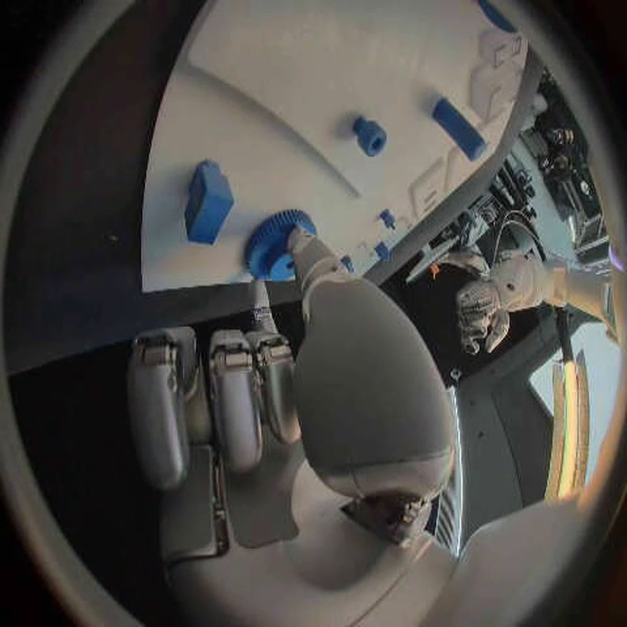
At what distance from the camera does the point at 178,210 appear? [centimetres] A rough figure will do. 7cm
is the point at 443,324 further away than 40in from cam yes
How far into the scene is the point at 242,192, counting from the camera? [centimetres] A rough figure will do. 9cm
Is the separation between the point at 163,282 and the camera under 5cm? no
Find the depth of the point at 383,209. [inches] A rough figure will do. 7in
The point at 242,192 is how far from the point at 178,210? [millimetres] 36mm
